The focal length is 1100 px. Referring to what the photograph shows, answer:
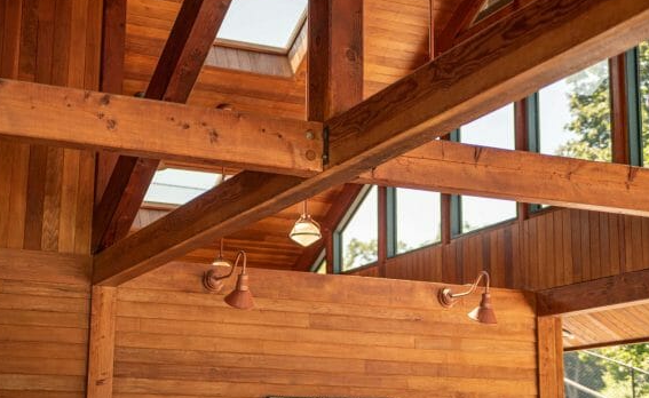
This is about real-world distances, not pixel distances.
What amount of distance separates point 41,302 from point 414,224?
17.6ft

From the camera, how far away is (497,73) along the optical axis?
374 centimetres

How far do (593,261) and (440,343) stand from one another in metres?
1.55

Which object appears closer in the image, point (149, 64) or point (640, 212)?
point (640, 212)

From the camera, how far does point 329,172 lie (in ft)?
16.3

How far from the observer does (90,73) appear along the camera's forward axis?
8941 mm

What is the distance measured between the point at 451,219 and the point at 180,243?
582 cm

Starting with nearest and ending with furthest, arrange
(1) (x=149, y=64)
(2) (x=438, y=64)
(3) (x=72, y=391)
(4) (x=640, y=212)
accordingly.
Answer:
(2) (x=438, y=64) < (4) (x=640, y=212) < (3) (x=72, y=391) < (1) (x=149, y=64)

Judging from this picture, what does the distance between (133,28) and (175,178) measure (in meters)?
2.70

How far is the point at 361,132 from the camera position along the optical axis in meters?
4.60

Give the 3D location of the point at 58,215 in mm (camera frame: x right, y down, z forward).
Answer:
(-2078, 130, 8617)

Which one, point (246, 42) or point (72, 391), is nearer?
point (72, 391)

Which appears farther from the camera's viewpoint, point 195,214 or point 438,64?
point 195,214

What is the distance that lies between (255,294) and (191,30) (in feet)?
10.7

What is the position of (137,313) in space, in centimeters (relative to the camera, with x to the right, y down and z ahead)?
(-149, 92, 880)

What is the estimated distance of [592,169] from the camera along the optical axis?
579 centimetres

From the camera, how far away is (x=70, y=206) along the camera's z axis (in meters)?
8.66

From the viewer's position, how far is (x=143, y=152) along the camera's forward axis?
15.4 feet

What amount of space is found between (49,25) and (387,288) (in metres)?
3.65

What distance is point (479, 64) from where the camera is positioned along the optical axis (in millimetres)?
3848

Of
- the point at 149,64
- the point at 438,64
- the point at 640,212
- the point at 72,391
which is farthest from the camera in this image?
the point at 149,64

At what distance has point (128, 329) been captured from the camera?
8753 millimetres

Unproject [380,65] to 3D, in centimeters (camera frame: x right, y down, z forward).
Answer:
(63, -150, 1240)
